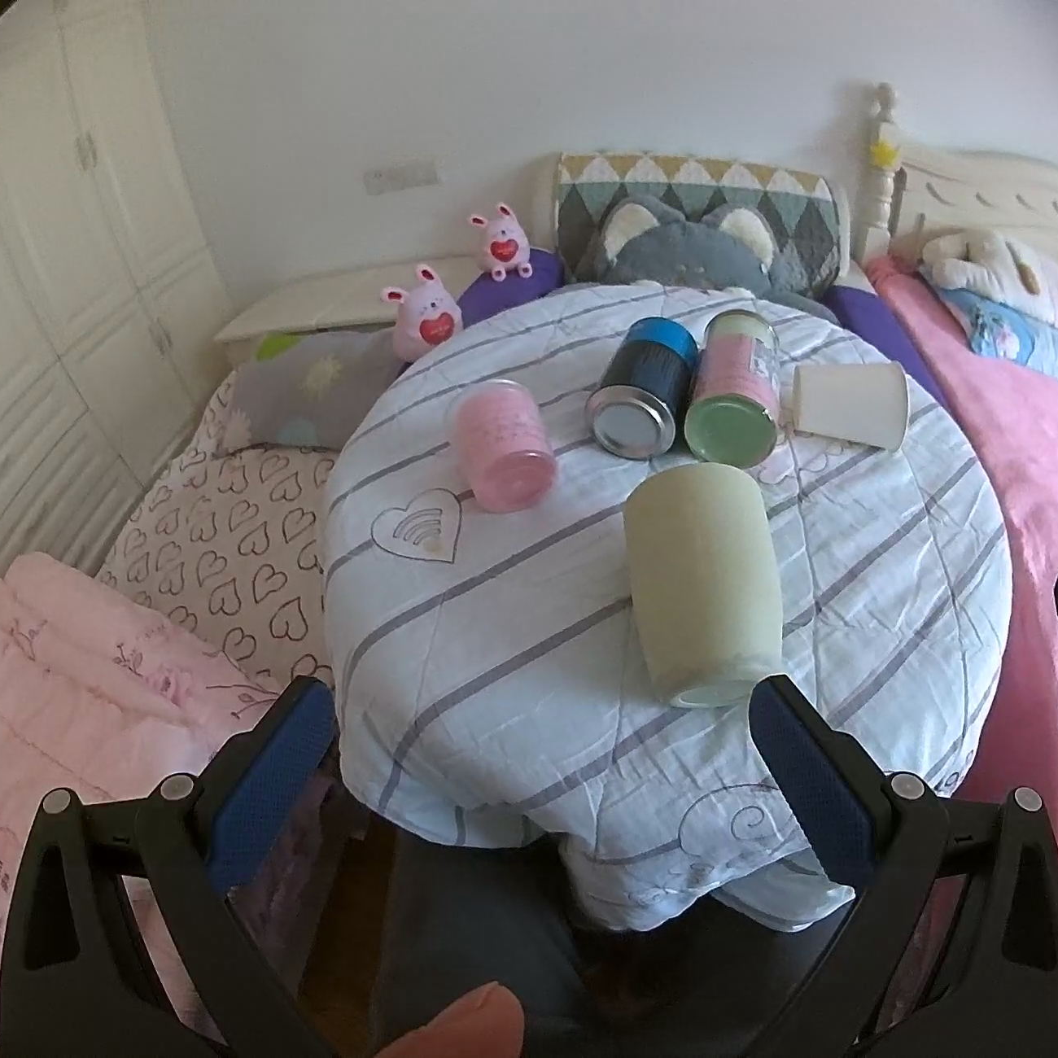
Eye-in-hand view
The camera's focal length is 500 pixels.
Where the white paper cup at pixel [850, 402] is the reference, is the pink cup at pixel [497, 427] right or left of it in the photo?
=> left
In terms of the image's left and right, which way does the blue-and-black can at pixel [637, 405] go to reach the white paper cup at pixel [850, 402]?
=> right
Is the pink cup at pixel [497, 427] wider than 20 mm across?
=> Yep
